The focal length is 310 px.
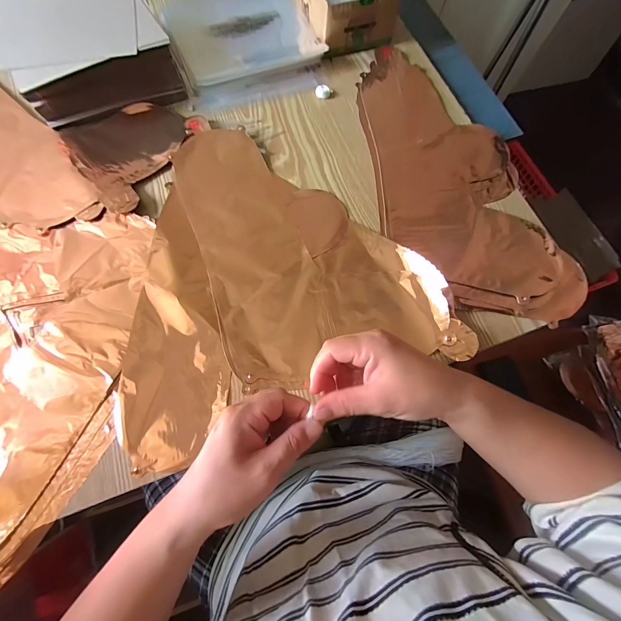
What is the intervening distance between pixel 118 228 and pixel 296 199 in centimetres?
23.4

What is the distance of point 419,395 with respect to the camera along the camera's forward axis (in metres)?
0.232

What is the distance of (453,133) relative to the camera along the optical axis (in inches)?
18.59

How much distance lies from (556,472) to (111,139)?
65.6 cm

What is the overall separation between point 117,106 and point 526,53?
1.374 metres

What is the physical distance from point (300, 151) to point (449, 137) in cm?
23.0

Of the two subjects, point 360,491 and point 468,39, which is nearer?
point 360,491

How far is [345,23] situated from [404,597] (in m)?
0.697

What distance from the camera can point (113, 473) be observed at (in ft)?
1.032

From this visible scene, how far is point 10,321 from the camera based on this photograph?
1.185ft

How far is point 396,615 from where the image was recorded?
0.208 metres

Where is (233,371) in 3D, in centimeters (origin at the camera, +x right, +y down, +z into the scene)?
(-8.8, 6.9, 34.7)

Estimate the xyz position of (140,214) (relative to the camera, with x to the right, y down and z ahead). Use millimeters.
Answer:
(-224, -127, 404)

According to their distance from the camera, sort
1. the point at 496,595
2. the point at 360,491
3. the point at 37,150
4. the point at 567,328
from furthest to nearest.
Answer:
the point at 567,328
the point at 37,150
the point at 360,491
the point at 496,595

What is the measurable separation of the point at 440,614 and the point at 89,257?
19.25 inches

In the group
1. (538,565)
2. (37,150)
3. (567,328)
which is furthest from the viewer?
(567,328)

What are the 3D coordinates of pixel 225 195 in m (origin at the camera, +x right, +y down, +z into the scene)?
(-0.117, -0.158, 0.420)

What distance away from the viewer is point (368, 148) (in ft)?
1.497

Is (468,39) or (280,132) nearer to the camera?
(280,132)

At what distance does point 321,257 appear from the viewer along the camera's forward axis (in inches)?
15.57

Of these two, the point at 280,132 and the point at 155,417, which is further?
the point at 280,132

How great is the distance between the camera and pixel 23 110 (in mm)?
455

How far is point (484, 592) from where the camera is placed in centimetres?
21.3
